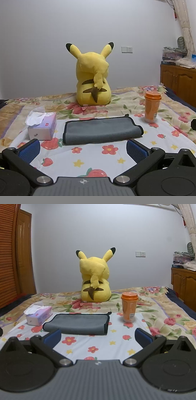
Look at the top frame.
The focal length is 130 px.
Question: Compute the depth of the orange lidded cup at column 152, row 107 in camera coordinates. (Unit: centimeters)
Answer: The distance from the camera to the orange lidded cup at column 152, row 107 is 56.0cm.

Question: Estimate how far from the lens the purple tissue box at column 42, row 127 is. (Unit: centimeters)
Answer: The distance from the camera to the purple tissue box at column 42, row 127 is 43.8cm.

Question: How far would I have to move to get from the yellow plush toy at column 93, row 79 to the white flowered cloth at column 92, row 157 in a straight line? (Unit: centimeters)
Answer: The yellow plush toy at column 93, row 79 and the white flowered cloth at column 92, row 157 sit about 55.0cm from each other.

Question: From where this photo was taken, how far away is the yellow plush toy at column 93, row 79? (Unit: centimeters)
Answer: From the lens, the yellow plush toy at column 93, row 79 is about 83.7cm away.

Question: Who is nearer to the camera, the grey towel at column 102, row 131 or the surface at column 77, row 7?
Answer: For the grey towel at column 102, row 131 versus the surface at column 77, row 7, closer to the camera is the grey towel at column 102, row 131.

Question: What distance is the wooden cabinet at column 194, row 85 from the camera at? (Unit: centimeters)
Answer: In this image, the depth of the wooden cabinet at column 194, row 85 is roughly 126.3cm.

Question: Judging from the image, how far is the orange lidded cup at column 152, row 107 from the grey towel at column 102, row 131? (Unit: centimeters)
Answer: The 3D distance between the orange lidded cup at column 152, row 107 and the grey towel at column 102, row 131 comes to 25.1cm.

